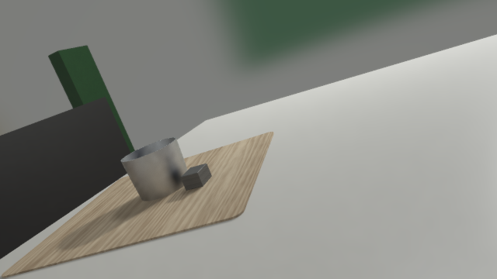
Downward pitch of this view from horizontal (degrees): 13
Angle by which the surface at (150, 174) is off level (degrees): 87
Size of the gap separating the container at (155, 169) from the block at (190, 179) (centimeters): 1.1
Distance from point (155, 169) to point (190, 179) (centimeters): 5.0
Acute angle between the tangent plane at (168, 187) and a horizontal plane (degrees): 86
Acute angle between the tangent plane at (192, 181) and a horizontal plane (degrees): 90
